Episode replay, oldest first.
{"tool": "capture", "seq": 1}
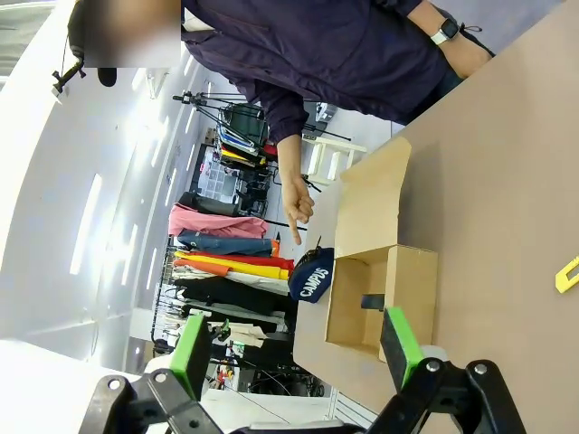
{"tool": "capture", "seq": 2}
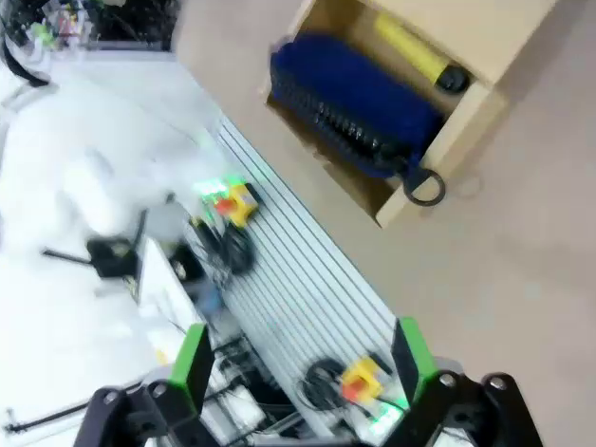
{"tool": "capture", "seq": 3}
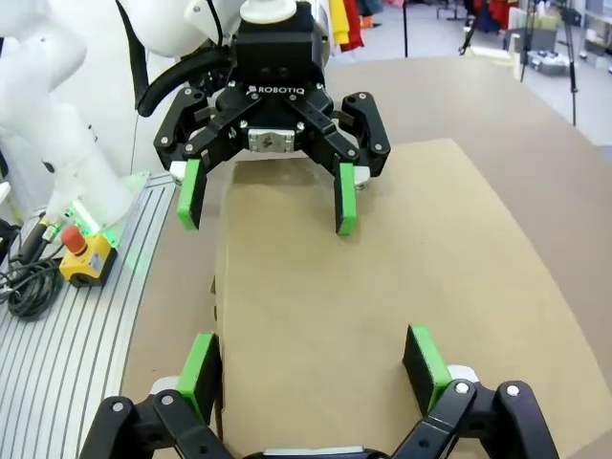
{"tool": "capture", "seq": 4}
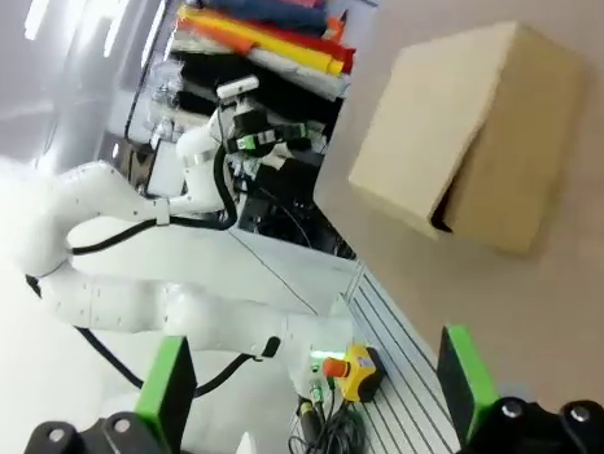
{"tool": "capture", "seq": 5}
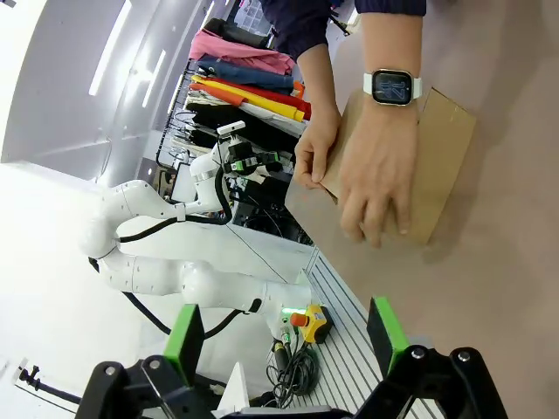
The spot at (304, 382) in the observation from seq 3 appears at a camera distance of thirteen centimetres.
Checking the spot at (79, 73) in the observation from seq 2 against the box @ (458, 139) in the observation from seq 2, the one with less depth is the box @ (458, 139) in the observation from seq 2.
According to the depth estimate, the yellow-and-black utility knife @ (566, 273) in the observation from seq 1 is twenty-six centimetres from the camera.
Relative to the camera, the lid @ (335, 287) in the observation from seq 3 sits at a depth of seventeen centimetres.
